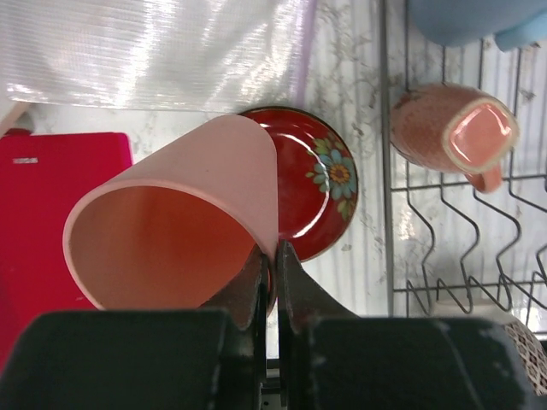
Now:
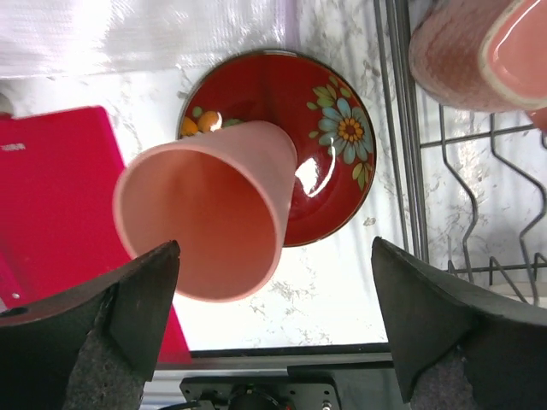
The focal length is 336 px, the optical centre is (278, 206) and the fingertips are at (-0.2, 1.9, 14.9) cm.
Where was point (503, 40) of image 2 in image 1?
[457, 130]
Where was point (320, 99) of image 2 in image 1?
[317, 148]
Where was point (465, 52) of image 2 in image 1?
[432, 133]
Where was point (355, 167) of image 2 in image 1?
[340, 203]
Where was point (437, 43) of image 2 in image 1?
[411, 122]
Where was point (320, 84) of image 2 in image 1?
[319, 137]
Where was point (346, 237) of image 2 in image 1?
[326, 260]
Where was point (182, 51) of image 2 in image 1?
[211, 100]
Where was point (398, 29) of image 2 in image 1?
[380, 104]
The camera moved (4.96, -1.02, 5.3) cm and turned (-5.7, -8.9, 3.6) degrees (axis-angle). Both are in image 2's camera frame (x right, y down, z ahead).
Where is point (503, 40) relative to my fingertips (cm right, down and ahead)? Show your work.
Same point in image 1: (457, 130)
Lens distortion: small
Corrected for the turn = (457, 130) rotated by (5.7, 8.9, -3.6) degrees = (531, 69)
Shift in y = 69 - 40 = 29 px
Pixels from centre = 69 - 206 = -137 px
Depth = (focal length * move down - pixels from centre * move ahead) / shift = (336 * (-1.02) - (-137) * 5.3) / 29 = (-342.72 - (-726.1)) / 29 = 383.38 / 29 = 13.2 cm
Right of the camera: about 9.0 cm
Down from the camera: about -6.6 cm
From the fingertips = (right, down, depth) - fingertips = (9.0, -6.6, 13.2) - (-0.2, 1.9, 14.9) = (9.2, -8.5, -1.7) cm
Between the fingers? no
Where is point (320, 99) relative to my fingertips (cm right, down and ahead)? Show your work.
Same point in image 1: (317, 148)
Lens distortion: small
Corrected for the turn = (317, 148) rotated by (5.7, 8.9, -3.6) degrees = (368, 106)
Shift in x = 368 - 320 = 48 px
Pixels from centre = 368 - 278 = 90 px
Depth = (focal length * move right - pixels from centre * move ahead) / shift = (336 * 4.96 - 90 * 5.3) / 48 = (1666.56 - 477) / 48 = 1189.56 / 48 = 24.8 cm
Right of the camera = (x - centre x) * depth / focal length = (320 - 278) * 24.8 / 336 = 3.1 cm
Down from the camera = (y - centre y) * depth / focal length = (99 - 206) * 24.8 / 336 = -7.9 cm
From the fingertips = (right, down, depth) - fingertips = (3.1, -7.9, 24.8) - (-0.2, 1.9, 14.9) = (3.3, -9.8, 9.9) cm
Between the fingers? no
